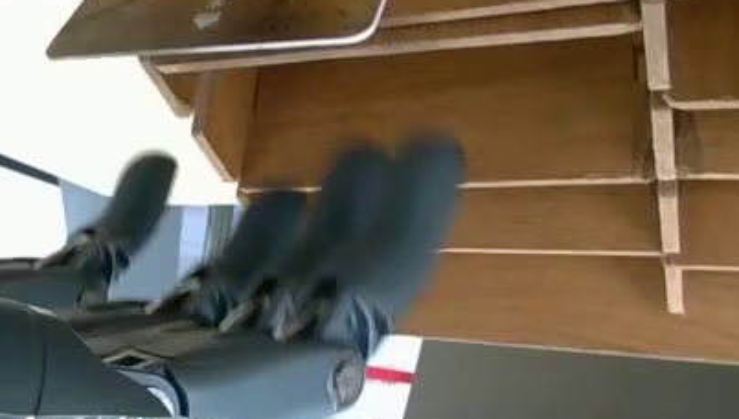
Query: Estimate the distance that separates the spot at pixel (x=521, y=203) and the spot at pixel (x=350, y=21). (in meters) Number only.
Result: 0.106
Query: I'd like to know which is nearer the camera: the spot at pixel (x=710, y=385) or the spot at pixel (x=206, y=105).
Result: spot at pixel (x=206, y=105)
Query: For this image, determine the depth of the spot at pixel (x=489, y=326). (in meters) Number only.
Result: 0.215
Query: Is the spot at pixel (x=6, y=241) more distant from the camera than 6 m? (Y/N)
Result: N
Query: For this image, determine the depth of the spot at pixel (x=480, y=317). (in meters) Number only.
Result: 0.217
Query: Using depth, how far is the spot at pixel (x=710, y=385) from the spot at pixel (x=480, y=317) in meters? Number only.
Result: 0.095
